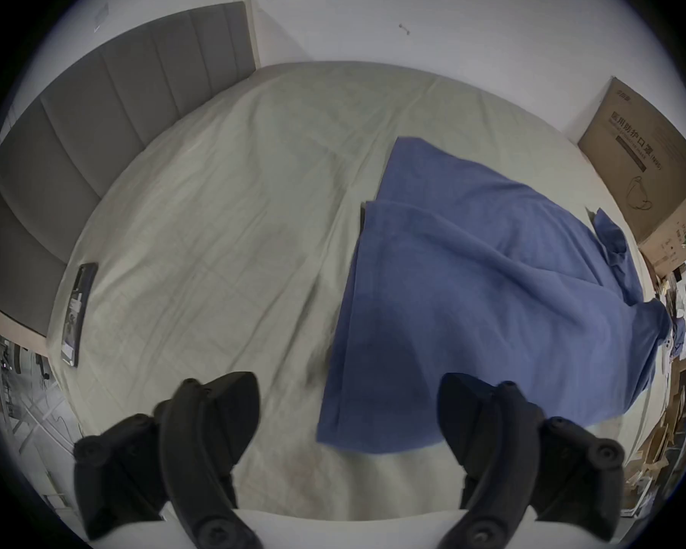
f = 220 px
**What's the 3D distance pixel x=271, y=436 to pixel x=371, y=452?**
69 mm

**What's the 3D distance pixel x=340, y=295 to pixel x=176, y=195?**
258 mm

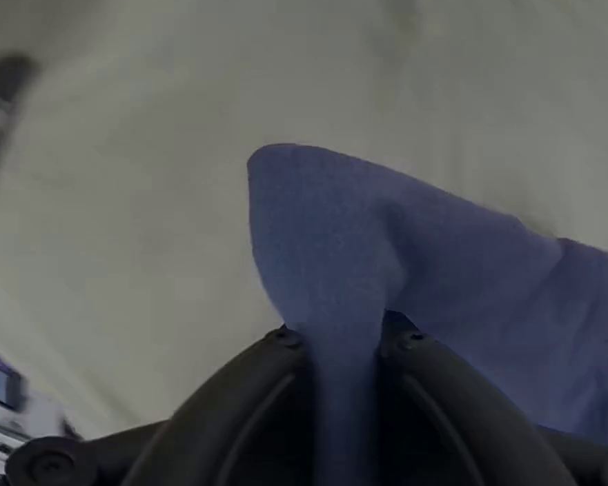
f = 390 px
**What's the 3D distance pixel x=83, y=211 to pixel x=577, y=17?**
489 mm

**What's the 3D distance pixel x=94, y=167 to pixel x=519, y=176?**
318 mm

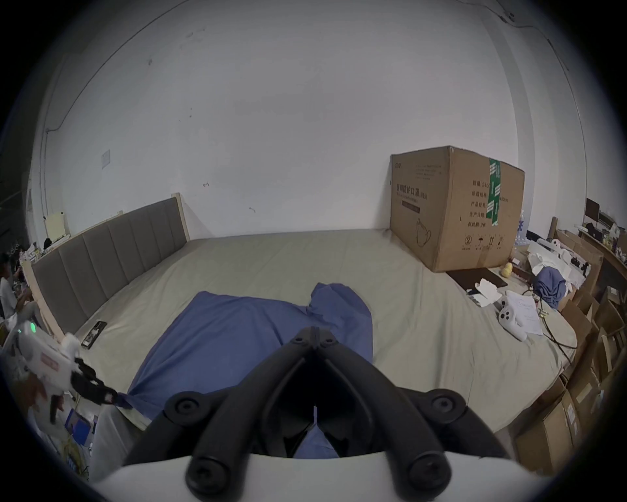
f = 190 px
**What's the 3D distance pixel x=373, y=145 to pixel x=231, y=213?**
1042 mm

**What's the 3D distance pixel x=406, y=280 to pixel x=398, y=129?**
955 mm

